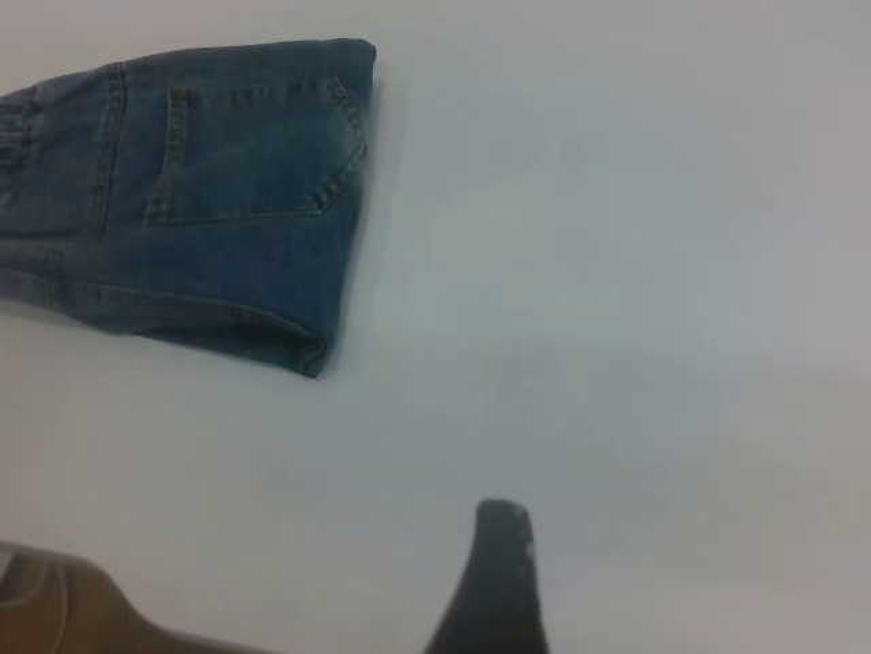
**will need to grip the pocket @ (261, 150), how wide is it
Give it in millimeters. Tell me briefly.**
Somewhere near 136 mm.

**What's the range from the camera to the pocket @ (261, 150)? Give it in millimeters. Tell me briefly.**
563 mm.

